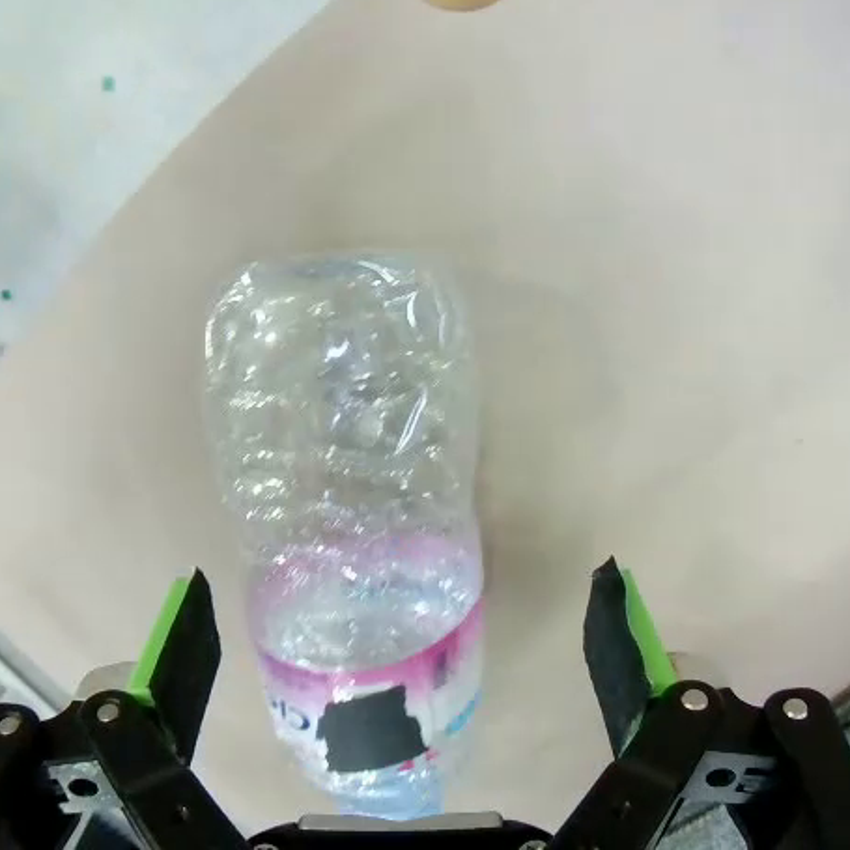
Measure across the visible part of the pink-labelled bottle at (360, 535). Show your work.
Actual span ≈ 5.2 cm
Edges: (239, 540), (478, 532)
Span in the image = √((478 − 239)² + (540 − 532)²) = 239 px
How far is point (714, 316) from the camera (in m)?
0.149
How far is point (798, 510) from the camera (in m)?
0.164
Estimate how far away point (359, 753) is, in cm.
14.0
